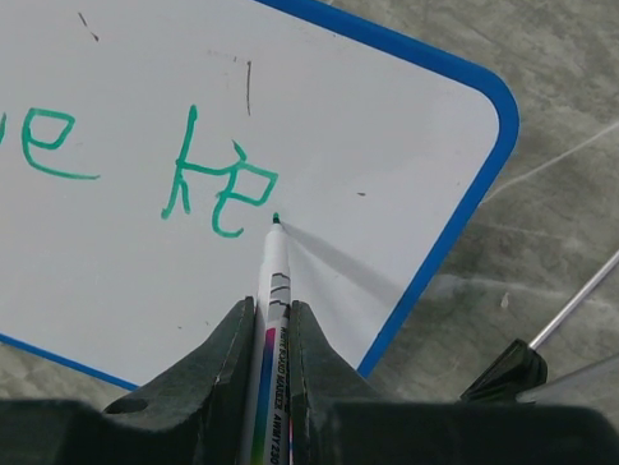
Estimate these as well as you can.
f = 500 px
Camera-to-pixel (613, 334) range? 249 mm.
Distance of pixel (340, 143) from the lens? 172 mm.
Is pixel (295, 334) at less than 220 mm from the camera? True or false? True.
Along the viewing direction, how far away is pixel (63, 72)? 175 mm.
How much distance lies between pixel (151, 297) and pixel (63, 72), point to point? 100 mm.
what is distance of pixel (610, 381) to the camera 248 mm.
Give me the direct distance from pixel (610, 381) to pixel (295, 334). 207 mm.
